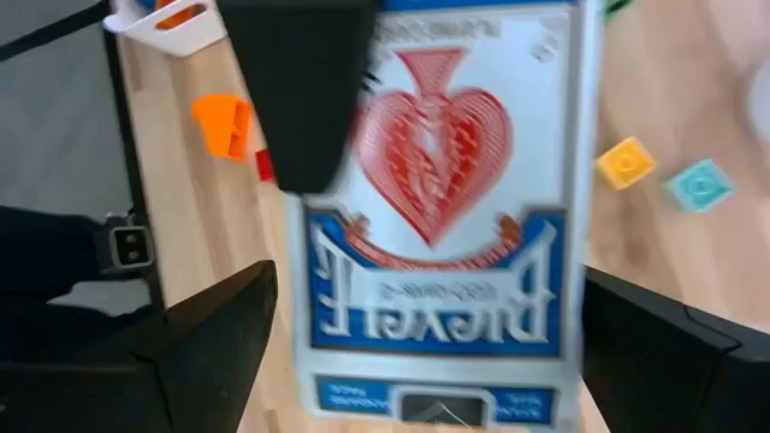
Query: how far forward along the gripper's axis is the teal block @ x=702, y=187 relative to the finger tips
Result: The teal block @ x=702, y=187 is 206 mm ahead.
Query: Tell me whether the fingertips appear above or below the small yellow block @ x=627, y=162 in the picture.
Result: The fingertips appear below the small yellow block @ x=627, y=162 in the picture.
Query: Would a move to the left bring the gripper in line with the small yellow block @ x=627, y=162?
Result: No.
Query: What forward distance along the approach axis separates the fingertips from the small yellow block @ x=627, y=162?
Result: 225 mm or so.
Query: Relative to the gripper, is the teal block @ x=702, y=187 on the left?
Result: No.
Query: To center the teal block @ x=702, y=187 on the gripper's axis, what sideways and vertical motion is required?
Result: It's 247 mm right and 33 mm down.
